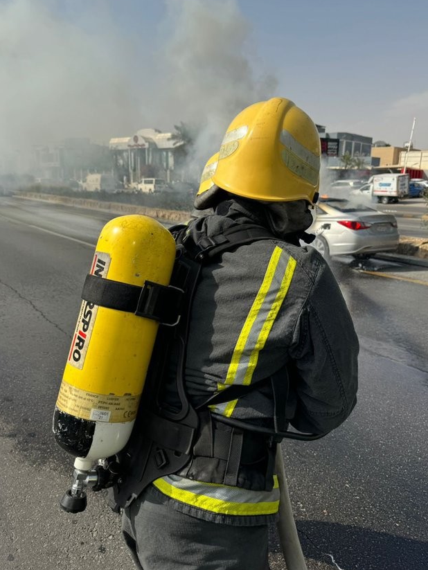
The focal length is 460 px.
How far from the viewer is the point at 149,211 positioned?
709 inches

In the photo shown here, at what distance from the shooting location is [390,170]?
48.4 metres

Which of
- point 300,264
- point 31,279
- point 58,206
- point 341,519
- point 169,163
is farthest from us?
point 169,163

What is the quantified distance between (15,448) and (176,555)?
1968mm

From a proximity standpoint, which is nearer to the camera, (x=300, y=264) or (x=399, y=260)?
(x=300, y=264)

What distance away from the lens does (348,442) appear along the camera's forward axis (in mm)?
2820

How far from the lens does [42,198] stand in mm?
29543

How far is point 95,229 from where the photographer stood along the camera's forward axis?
13210mm

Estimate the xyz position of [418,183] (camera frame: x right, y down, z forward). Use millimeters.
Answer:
(14222, -7031, 31868)

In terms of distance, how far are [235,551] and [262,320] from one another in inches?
21.6

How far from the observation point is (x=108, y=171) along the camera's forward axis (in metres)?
46.3

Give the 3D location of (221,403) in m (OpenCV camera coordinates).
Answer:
(0.02, 0.28, 1.11)

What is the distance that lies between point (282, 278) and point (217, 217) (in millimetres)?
271

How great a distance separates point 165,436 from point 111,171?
1872 inches

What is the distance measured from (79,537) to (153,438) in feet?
4.00

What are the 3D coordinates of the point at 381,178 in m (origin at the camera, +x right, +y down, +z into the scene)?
(10.09, -6.44, 27.70)

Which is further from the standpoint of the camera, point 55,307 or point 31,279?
point 31,279

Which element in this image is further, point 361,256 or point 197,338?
point 361,256

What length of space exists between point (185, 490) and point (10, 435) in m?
2.17

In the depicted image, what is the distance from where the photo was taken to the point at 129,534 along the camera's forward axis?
127 centimetres

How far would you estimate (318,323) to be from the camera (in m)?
1.05

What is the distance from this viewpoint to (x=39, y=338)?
4.56 m

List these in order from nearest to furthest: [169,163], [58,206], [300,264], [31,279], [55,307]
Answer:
[300,264] → [55,307] → [31,279] → [58,206] → [169,163]
